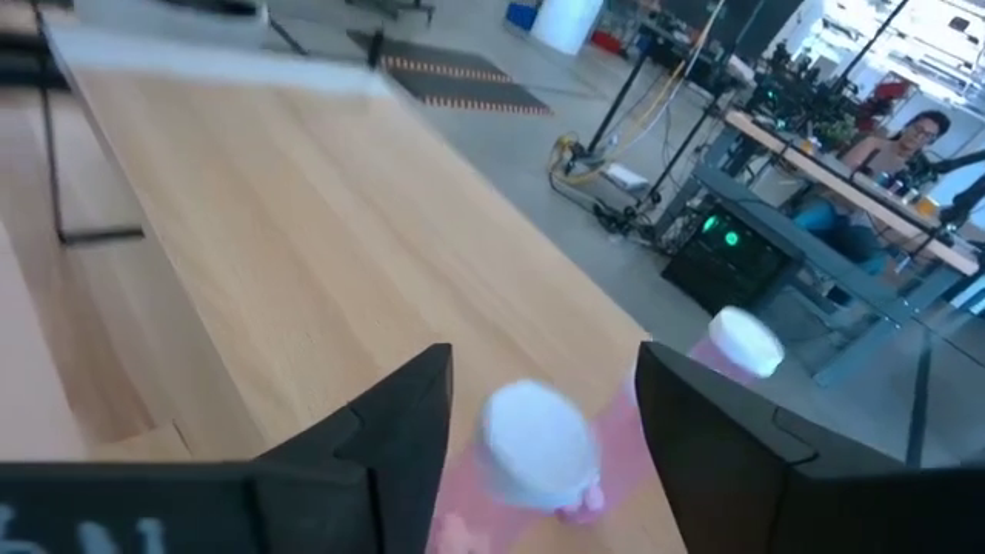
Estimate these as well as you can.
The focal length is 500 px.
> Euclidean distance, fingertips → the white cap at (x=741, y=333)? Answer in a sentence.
Distance from the claw tips to the white cap at (x=741, y=333) is estimated at 10.5 cm.
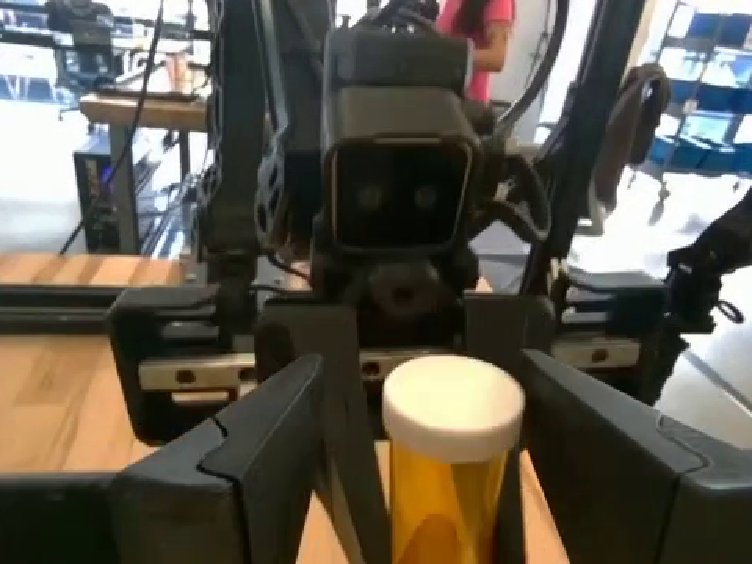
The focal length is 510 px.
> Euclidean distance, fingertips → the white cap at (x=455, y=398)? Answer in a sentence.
Distance from the claw tips to the white cap at (x=455, y=398) is estimated at 2.0 cm.
